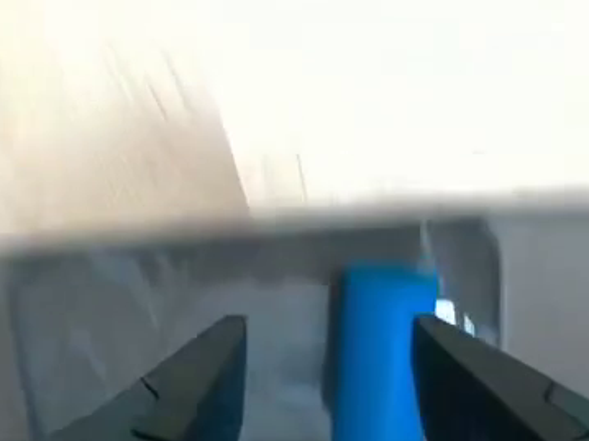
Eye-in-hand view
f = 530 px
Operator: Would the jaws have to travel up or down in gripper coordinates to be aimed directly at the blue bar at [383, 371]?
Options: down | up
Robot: down
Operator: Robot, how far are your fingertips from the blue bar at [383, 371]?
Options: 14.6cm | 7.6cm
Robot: 7.6cm
